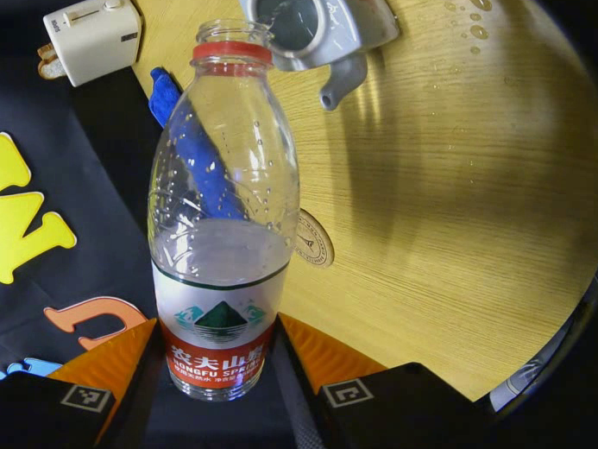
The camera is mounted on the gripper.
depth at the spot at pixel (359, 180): 231 mm
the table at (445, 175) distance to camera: 166 mm
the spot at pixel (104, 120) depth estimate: 453 mm
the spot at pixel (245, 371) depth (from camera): 126 mm
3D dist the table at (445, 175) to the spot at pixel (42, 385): 237 mm
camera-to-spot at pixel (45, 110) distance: 354 mm
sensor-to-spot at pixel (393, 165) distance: 195 mm
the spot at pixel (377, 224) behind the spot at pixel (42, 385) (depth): 199 mm
